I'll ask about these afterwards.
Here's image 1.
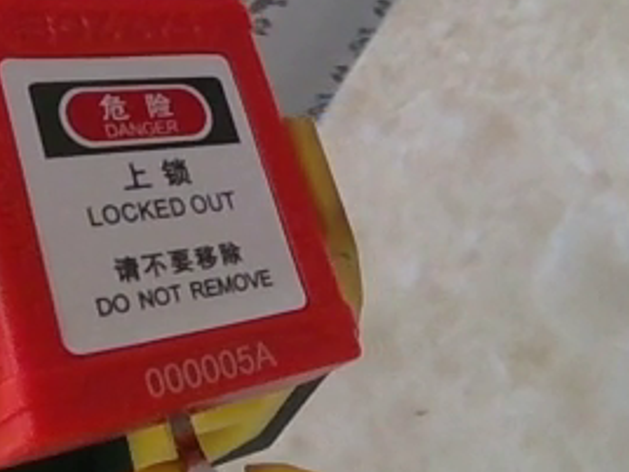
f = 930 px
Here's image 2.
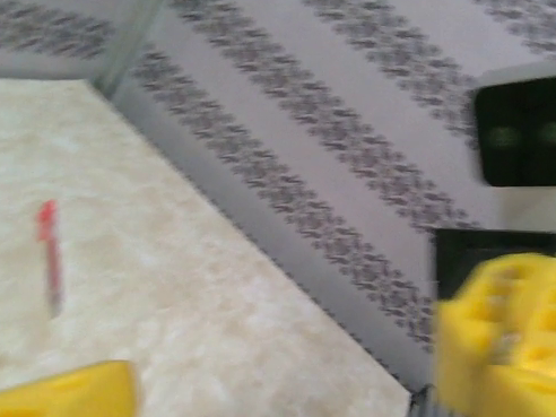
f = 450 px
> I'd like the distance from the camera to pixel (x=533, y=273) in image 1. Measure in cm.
43.6
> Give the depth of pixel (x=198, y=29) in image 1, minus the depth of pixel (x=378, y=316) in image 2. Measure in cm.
-58.9
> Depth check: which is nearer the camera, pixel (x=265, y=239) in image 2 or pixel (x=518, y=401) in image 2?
pixel (x=518, y=401) in image 2
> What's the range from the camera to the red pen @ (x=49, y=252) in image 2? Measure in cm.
44.4
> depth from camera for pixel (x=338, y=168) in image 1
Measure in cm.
60.0
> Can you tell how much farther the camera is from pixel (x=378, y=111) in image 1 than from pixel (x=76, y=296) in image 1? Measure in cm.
50.2
